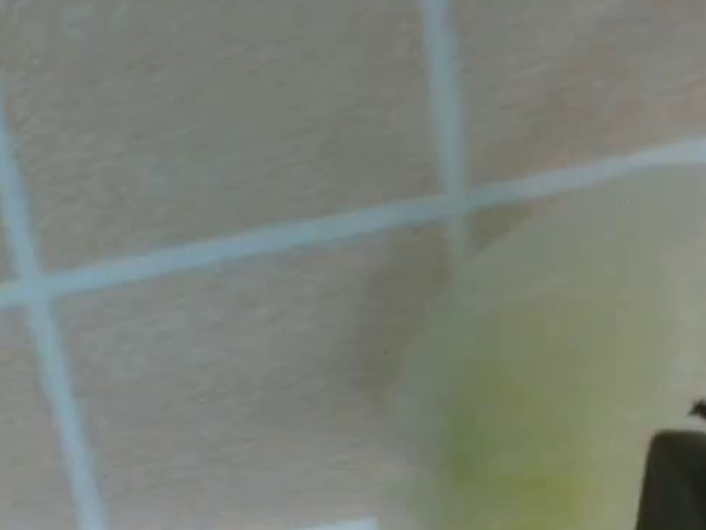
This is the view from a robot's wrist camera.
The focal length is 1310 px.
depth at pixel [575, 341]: 156 mm
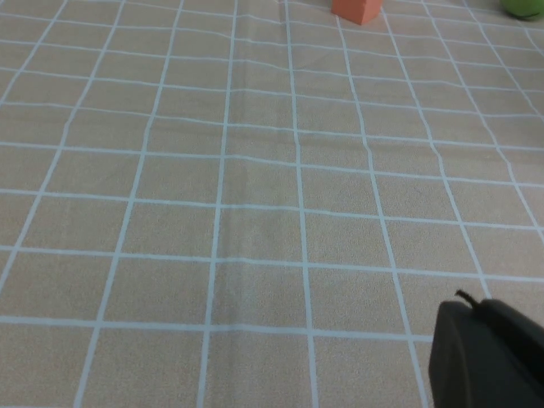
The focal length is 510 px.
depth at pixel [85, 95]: 351 mm
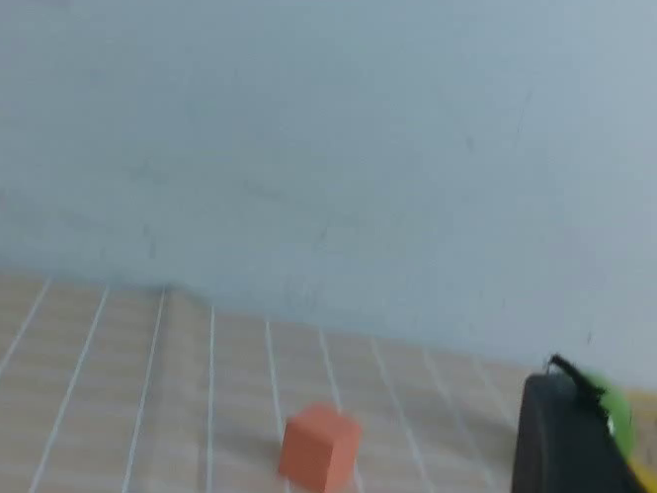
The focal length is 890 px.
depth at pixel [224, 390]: 656 mm
